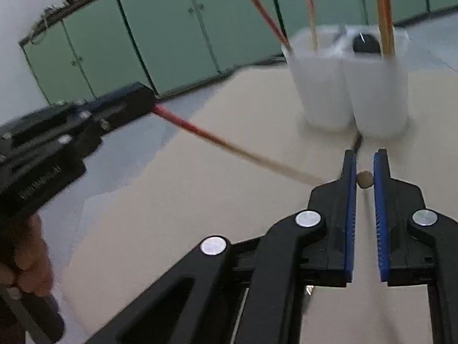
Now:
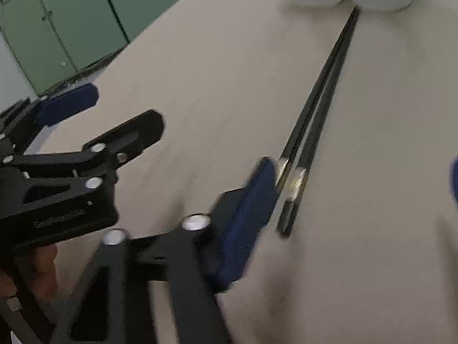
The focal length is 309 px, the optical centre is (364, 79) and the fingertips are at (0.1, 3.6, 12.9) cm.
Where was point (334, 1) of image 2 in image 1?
[343, 123]
